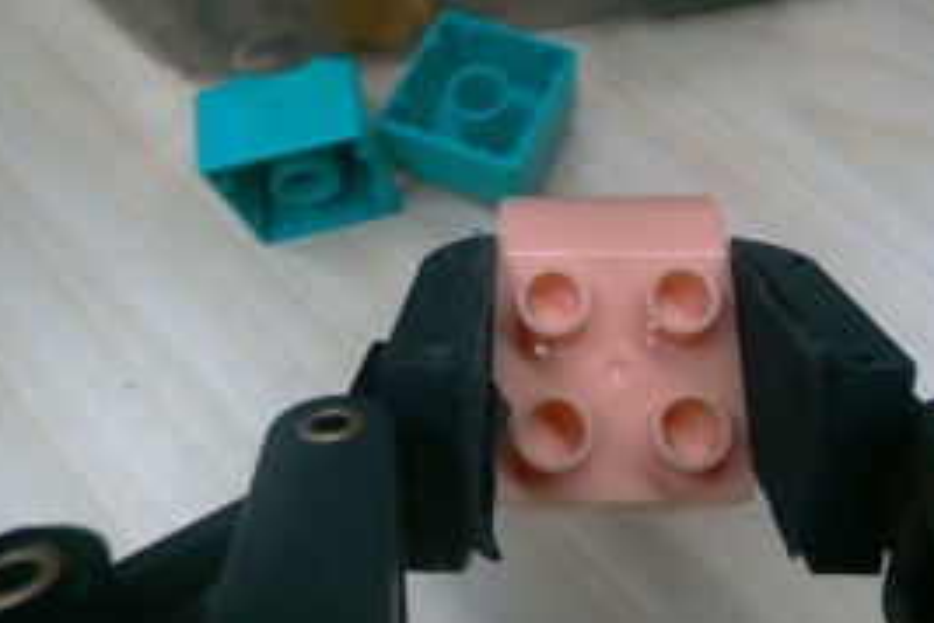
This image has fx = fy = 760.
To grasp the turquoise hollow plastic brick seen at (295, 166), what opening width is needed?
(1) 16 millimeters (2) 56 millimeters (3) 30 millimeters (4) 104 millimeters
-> (3)
